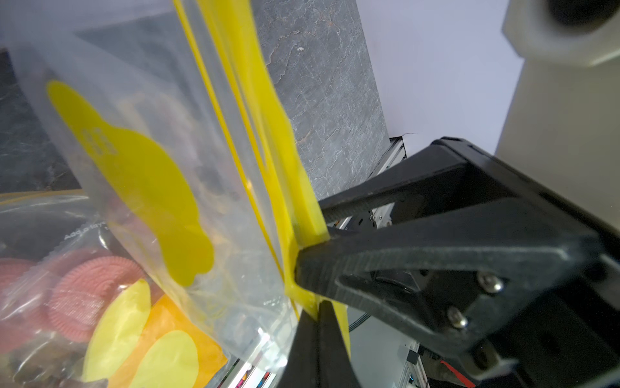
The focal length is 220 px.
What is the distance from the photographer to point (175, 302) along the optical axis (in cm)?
15.8

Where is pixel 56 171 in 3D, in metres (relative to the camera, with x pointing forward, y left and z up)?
(0.143, 0.168, 0.012)

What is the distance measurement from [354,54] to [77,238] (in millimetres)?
420

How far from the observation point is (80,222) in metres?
0.152

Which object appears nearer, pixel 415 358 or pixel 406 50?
pixel 406 50

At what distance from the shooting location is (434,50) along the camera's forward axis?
0.399 m

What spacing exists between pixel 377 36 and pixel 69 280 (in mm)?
509

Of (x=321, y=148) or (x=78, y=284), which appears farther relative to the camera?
(x=321, y=148)

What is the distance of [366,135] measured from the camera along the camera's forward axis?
1.382 ft

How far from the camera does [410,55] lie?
1.371ft

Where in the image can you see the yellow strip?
[285,188]

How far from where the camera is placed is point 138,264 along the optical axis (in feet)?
0.482

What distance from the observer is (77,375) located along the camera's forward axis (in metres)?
0.121

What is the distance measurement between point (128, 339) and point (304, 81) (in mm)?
298

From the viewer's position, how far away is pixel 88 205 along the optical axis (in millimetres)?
154

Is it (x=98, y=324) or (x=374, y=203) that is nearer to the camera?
(x=374, y=203)

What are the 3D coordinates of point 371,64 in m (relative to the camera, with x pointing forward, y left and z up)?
(0.440, -0.119, 0.238)

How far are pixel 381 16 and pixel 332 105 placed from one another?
0.668ft
